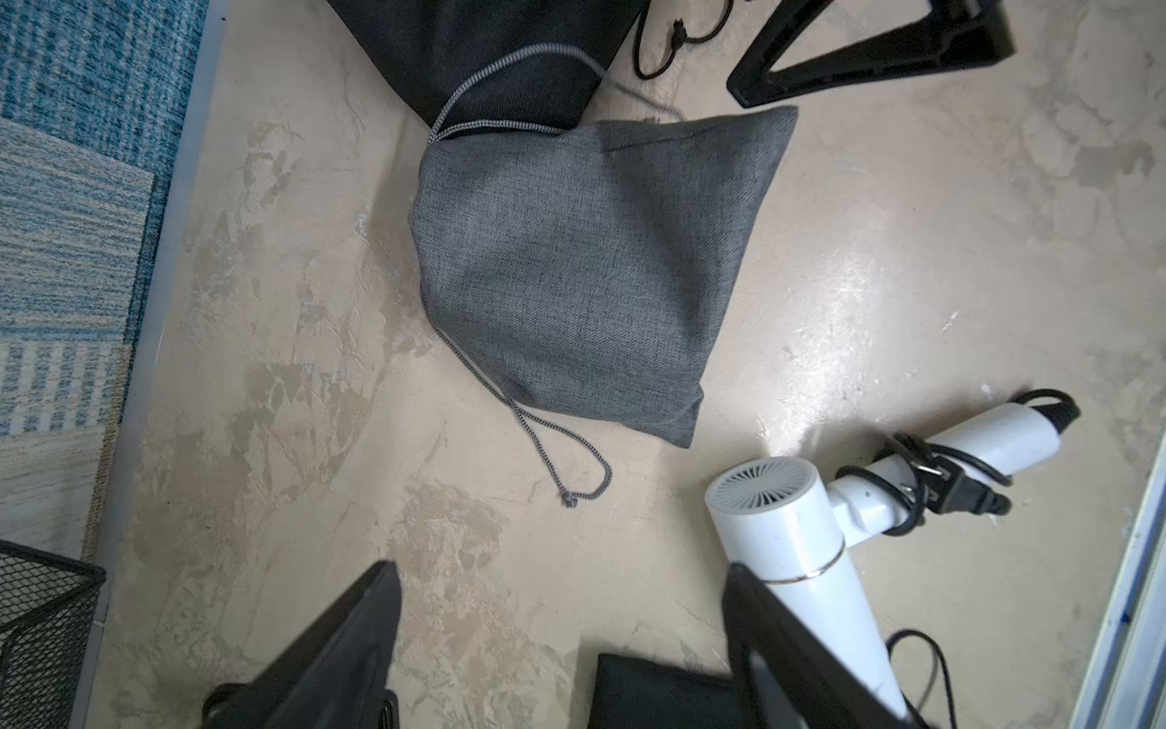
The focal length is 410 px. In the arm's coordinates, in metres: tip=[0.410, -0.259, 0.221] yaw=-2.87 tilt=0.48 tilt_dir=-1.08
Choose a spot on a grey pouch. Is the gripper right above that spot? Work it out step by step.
Grey pouch: at (580, 234)
Going straight down, the gripper lands at: (595, 428)
Offset right in the image ≈ -0.006 m
Offset up in the image ≈ 0.114 m
Image right, in the arm's axes = (cos(yaw), sin(yaw)) = (cos(-2.87), sin(-2.87)) = (-0.963, -0.268)
Image up, in the arm's axes = (-sin(yaw), cos(yaw)) = (0.268, -0.963)
Move = offset right × image right + offset up × image up = -0.006 × (-0.963, -0.268) + 0.114 × (0.268, -0.963) = (0.036, -0.108) m
Target = tip + move = (0.410, -0.259) + (0.036, -0.108) = (0.446, -0.367) m
Length of the move = √(0.036² + (-0.108)²) = 0.114 m
Lined up (within 0.02 m)? 0.114 ≥ 0.02, so no
